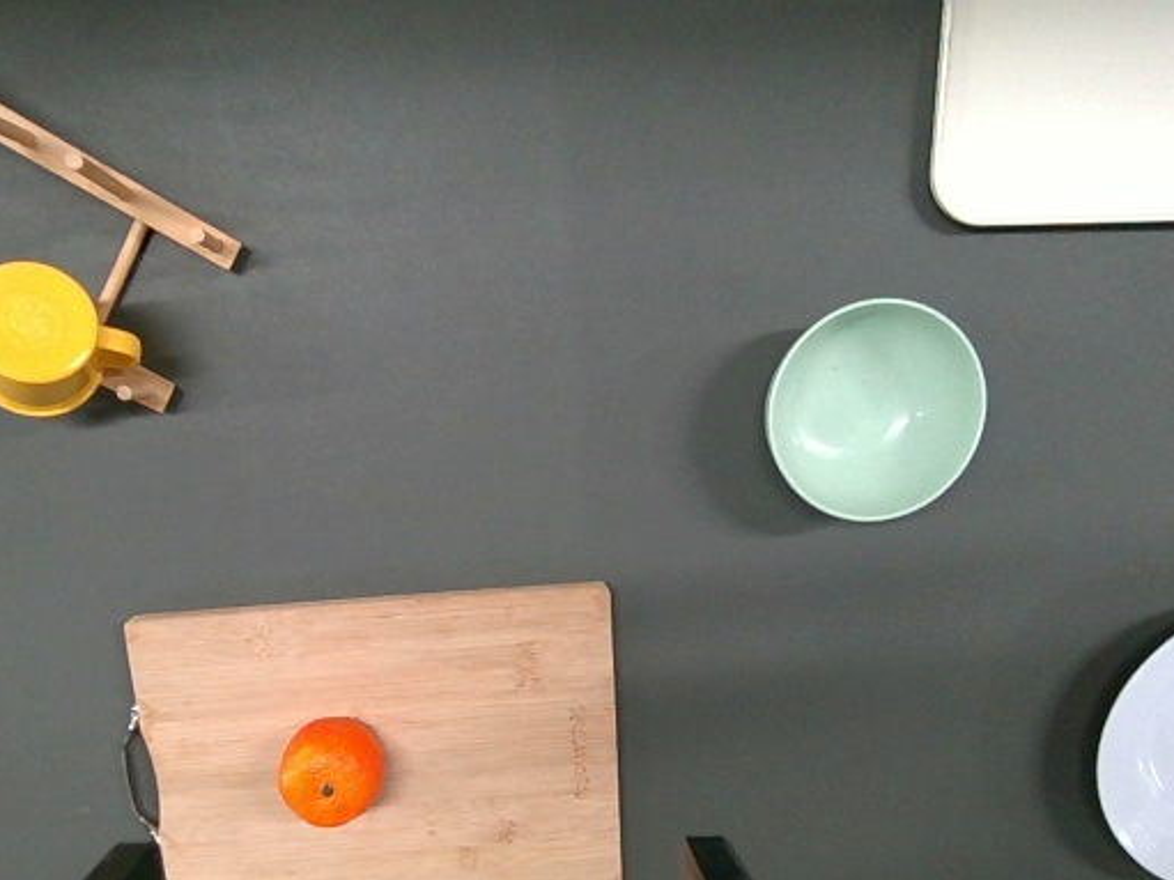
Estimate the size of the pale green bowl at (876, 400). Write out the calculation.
Physical span ~ 13.5 cm
Opposite edges: (796, 491), (959, 328)
Apparent span = sqrt((959 - 796)**2 + (491 - 328)**2) = 231 px
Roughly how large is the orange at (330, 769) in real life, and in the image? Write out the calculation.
Physical span ~ 6.9 cm
Opposite edges: (330, 718), (330, 826)
Apparent span = 826 - 718 = 108 px
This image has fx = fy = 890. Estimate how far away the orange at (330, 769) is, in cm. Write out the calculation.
Distance from the camera = focal length * physical span / apparent span = 890 * 6.9 / 108 = 56.9 cm
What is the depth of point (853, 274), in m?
0.576
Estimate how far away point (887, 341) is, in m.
0.564
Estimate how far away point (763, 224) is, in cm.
56.8
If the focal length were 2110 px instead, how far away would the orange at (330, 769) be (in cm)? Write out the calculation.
Distance from the camera = focal length * physical span / apparent span = 2110 * 6.9 / 108 = 134.8 cm
